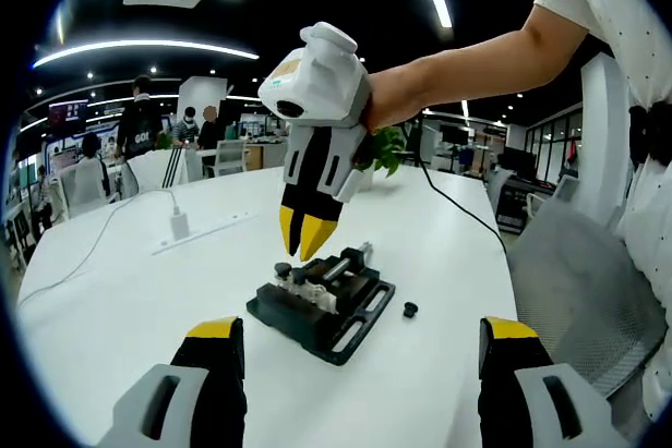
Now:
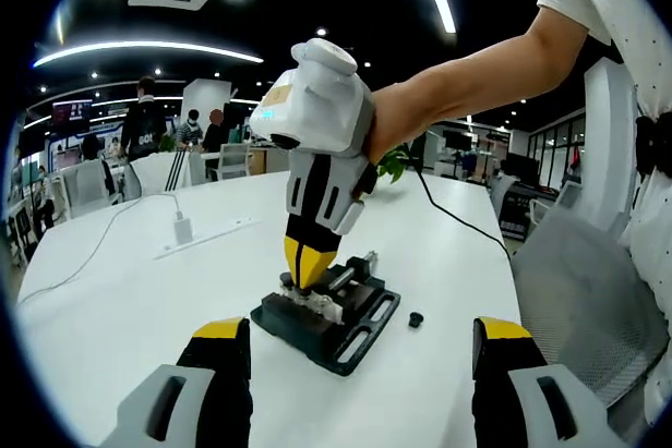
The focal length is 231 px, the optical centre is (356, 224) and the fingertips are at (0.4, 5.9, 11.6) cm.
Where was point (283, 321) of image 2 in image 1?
[277, 310]
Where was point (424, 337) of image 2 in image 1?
[419, 327]
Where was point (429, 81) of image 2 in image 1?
[425, 66]
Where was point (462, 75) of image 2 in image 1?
[457, 63]
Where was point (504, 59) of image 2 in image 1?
[498, 51]
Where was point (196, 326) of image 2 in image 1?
[191, 326]
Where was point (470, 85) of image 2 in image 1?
[465, 73]
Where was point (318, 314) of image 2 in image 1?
[312, 303]
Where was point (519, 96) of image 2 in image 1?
[515, 88]
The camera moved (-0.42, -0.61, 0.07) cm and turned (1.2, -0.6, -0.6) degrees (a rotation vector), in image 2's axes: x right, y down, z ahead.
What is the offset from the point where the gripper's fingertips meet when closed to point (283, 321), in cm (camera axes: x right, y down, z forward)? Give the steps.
Same point in image 1: (277, 310)
Lens distortion: small
With the camera's turn undone = (277, 310) rotated by (-1.2, 0.6, 0.6) degrees = (278, 314)
Disparity in y = 314 − 321 = -7 px, too small to triangulate
Estimated depth ≈ 20.1 cm
Right of the camera ≈ -7.1 cm
Down from the camera ≈ 9.4 cm
Offset = (right, down, depth) − fingertips = (-7.1, 9.4, 20.1) − (0.4, 5.9, 11.6) = (-7.5, 3.5, 8.5) cm
Between the fingers? no
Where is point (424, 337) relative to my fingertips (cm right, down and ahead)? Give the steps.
Same point in image 1: (419, 327)
Lens distortion: too large to triangulate
Estimated depth ≈ 23.8 cm
Right of the camera ≈ 7.9 cm
Down from the camera ≈ 13.3 cm
Offset = (right, down, depth) − fingertips = (7.9, 13.3, 23.8) − (0.4, 5.9, 11.6) = (7.5, 7.4, 12.2) cm
Between the fingers? no
